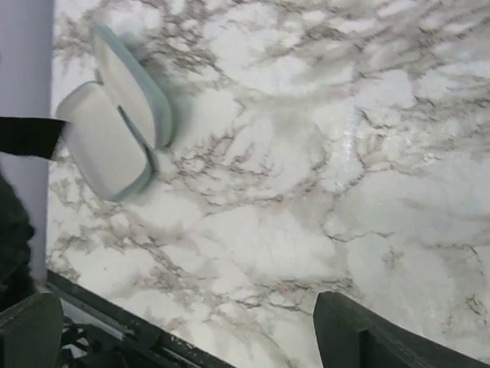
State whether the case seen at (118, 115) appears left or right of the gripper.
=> left
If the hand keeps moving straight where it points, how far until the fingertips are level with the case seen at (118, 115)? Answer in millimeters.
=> 393
